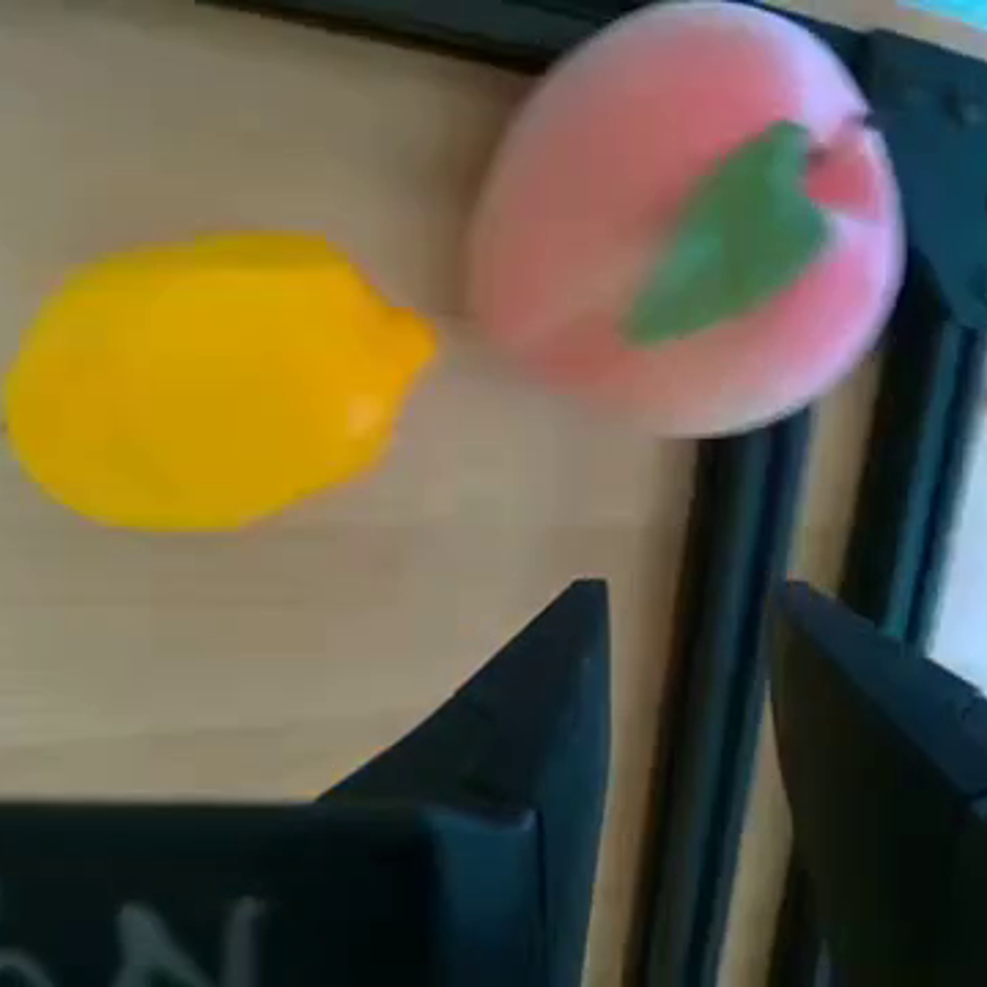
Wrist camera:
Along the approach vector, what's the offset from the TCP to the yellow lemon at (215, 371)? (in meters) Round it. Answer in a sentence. Projected onto the approach axis, the distance from the fingertips to the yellow lemon at (215, 371) comes to 0.04 meters.
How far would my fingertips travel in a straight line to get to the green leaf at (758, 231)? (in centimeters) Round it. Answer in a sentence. The separation between the fingertips and the green leaf at (758, 231) measures 6 centimeters.
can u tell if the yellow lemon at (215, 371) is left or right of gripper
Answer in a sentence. To center on the yellow lemon at (215, 371), the arm must translate left.
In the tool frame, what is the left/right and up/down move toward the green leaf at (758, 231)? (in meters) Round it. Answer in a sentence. The in-plane displacement from the gripper axis to the green leaf at (758, 231) amounts to 0.01 meters right and 0.05 meters up.
